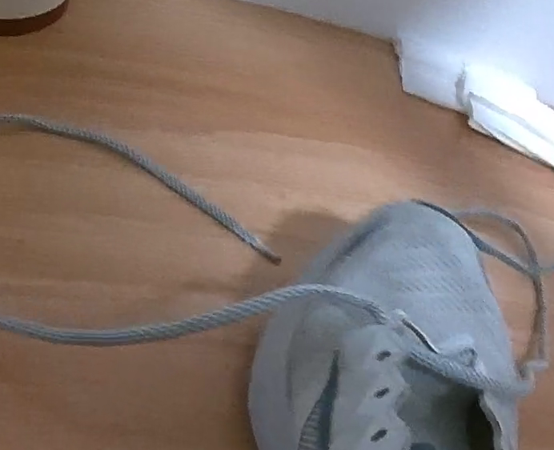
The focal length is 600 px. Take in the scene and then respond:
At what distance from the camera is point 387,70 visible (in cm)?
40.1

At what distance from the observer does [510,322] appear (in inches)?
12.18

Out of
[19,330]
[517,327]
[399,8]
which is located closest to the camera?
[19,330]

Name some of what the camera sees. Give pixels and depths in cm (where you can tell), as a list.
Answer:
- light grey shoe (411, 331)
- wooden table (25, 427): 19.7 cm
- grey lace (66, 335)

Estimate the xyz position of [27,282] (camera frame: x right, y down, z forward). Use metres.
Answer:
(-0.102, 0.019, 0.229)

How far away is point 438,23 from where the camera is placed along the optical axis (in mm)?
407

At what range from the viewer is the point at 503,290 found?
321 millimetres

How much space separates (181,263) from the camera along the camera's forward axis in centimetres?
25.9

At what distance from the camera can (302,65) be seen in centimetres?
37.0

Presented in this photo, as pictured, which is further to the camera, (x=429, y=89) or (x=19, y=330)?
(x=429, y=89)

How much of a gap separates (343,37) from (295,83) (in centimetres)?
7.6

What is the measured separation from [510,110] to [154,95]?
25.1cm

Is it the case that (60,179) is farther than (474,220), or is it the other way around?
(474,220)

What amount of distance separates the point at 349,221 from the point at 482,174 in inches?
4.78

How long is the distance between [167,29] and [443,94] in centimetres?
19.0

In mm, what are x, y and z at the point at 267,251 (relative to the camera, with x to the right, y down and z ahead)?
(-4, 12, 278)

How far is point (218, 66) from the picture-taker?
0.34 metres

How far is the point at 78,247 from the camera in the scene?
0.809 feet
